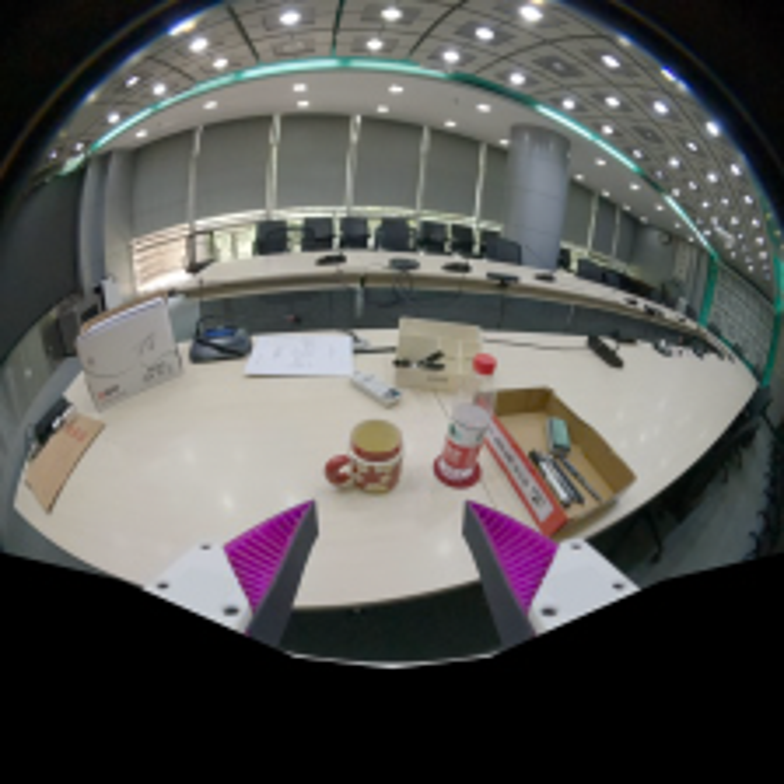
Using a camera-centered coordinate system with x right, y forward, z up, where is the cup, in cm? -3.1, 43.9, -10.2
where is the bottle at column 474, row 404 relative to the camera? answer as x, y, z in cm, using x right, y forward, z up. 11.2, 41.6, -1.9
